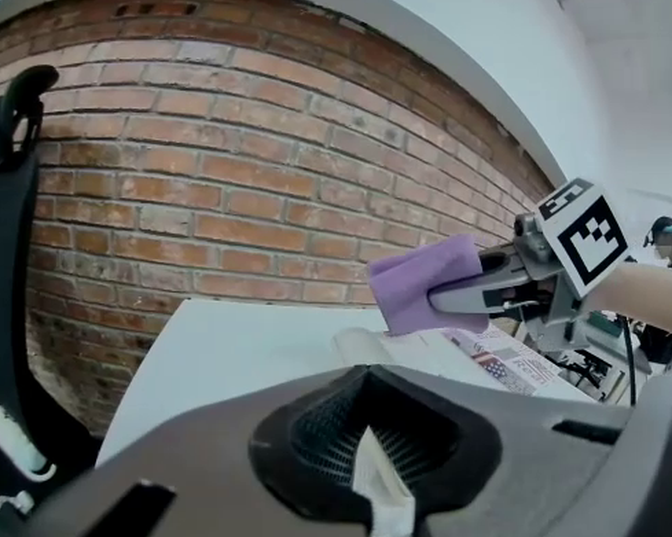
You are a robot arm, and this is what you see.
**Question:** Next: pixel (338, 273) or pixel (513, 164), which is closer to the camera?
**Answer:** The nearer one is pixel (338, 273).

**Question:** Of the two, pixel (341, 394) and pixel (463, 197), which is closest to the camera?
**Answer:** Pixel (341, 394), I think.

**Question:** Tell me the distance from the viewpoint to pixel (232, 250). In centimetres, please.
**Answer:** I'd say 41.8 cm.

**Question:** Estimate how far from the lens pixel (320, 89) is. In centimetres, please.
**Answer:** Close to 36.4 cm.

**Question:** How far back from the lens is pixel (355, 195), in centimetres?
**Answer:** Roughly 46.1 cm from the viewpoint.

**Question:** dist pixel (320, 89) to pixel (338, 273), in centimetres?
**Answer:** The distance is about 42.3 cm.

